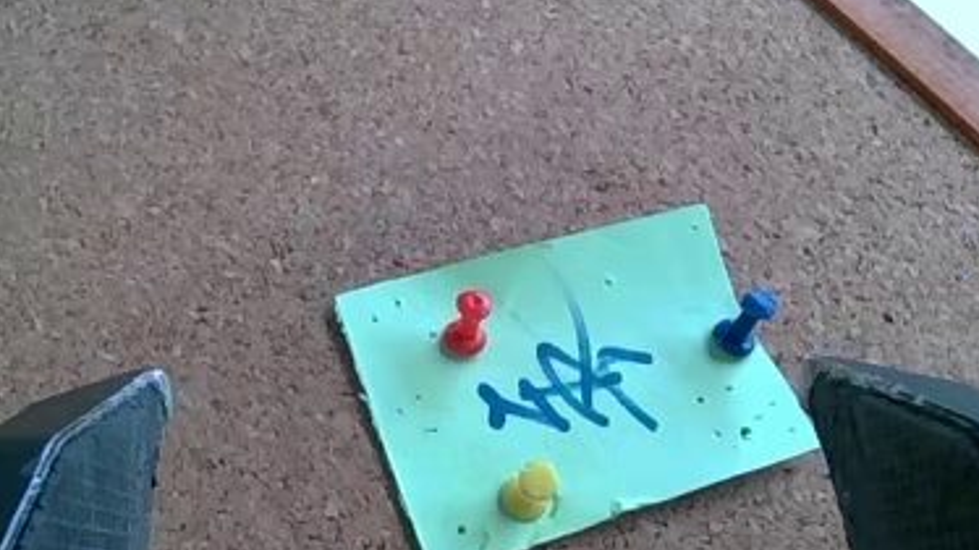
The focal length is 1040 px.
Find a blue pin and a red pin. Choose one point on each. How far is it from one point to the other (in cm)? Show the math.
Blue pin: at (744, 326), depth ≈ 18.5 cm
Red pin: at (467, 326), depth ≈ 18.3 cm
Offset in the image plane ≈ 5.0 cm
Depth offset = 18.5 - 18.3 = 0.2 cm
Straight-line distance = √(offset in the image plane² + depth offset²) = √(5.0² + 0.2²) = 5.0 cm
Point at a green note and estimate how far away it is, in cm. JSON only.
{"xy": [579, 381], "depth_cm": 18.4}
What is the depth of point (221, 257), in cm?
19.1
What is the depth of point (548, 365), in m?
0.185
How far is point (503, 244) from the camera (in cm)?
19.7
